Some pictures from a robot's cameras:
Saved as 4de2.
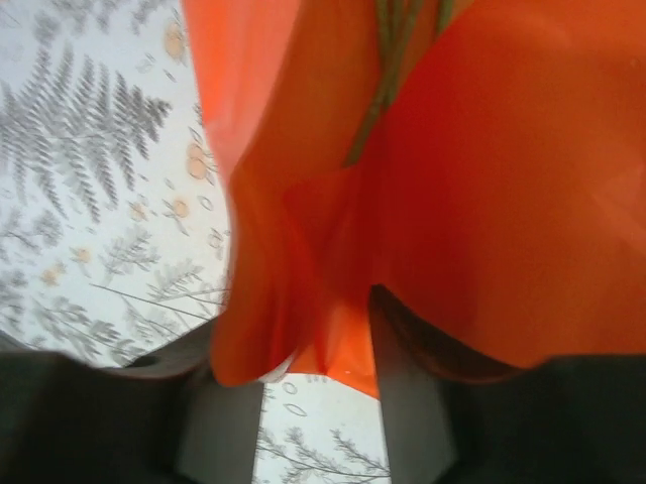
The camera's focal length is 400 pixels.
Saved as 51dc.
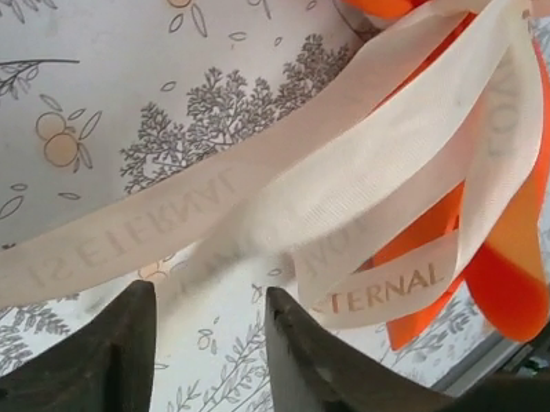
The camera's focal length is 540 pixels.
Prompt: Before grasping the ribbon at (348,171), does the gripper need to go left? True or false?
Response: false

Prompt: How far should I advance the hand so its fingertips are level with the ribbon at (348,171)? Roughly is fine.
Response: approximately 3 centimetres

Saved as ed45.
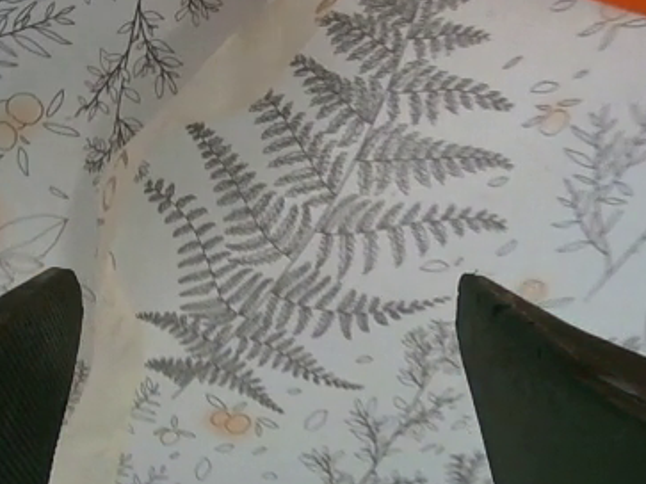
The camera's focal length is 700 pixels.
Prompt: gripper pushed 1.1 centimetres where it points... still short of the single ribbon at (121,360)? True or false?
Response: true

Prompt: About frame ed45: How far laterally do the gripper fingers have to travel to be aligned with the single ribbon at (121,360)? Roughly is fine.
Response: 5 centimetres left

